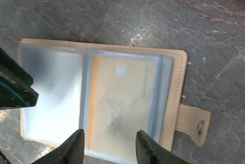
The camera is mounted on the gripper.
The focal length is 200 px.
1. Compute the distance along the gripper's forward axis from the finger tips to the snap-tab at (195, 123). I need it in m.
around 0.012 meters
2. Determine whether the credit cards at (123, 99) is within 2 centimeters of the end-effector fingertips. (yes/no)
no
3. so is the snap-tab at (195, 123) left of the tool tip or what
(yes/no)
no
